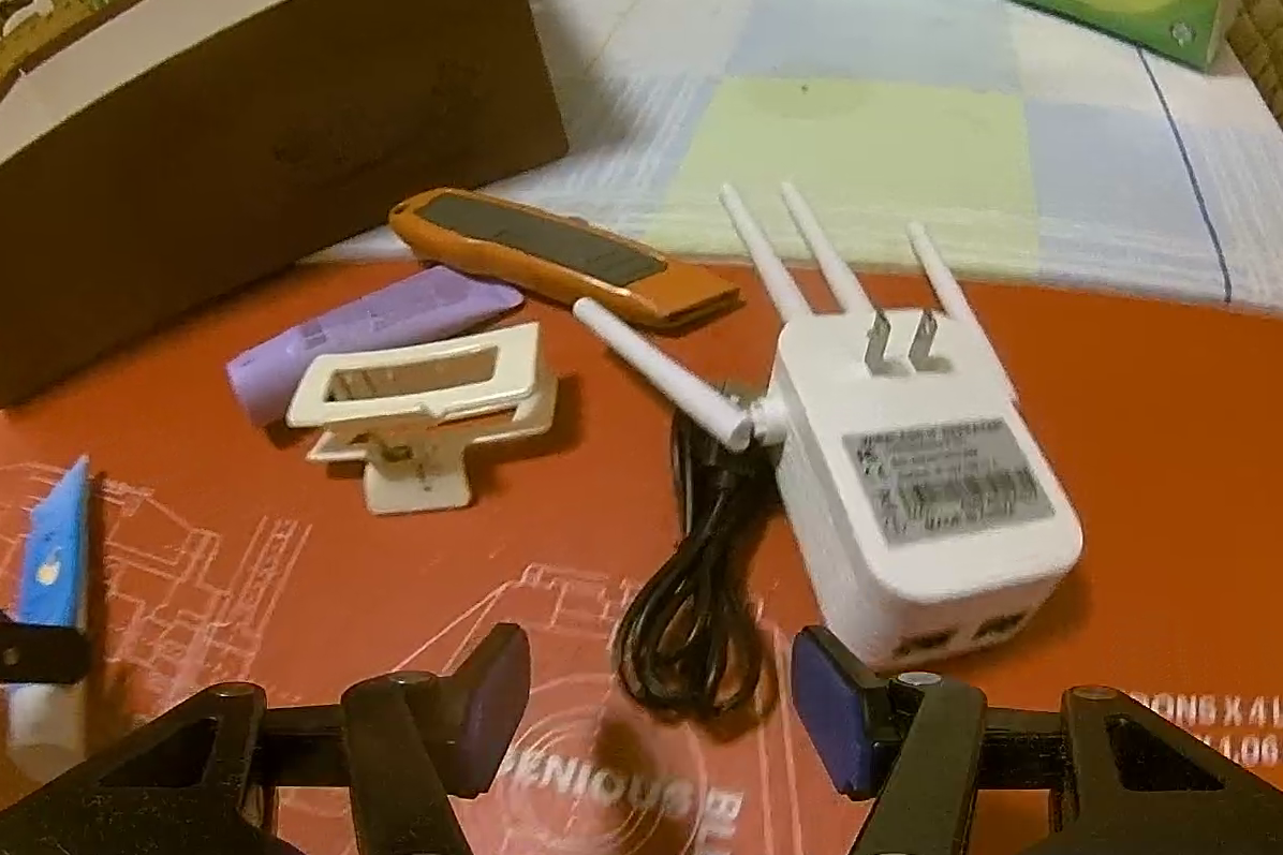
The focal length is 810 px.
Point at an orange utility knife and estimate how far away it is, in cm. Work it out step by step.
Position in the image: (552, 261)
Endpoints: (550, 304), (578, 220)
Span in pixels = √((578 - 550)² + (304 - 220)²) = 89 px
Real span ≈ 3.3 cm
Depth = focal length · real span / span in pixels = 810 · 3.3 / 89 = 30.0 cm
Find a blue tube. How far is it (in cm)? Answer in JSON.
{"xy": [54, 555], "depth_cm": 23.7}
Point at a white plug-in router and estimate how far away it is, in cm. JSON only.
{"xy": [930, 490], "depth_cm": 17.1}
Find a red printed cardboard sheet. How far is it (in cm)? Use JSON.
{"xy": [1197, 482], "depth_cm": 20.0}
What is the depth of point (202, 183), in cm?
28.8
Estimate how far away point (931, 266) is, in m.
0.25
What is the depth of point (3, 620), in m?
0.18
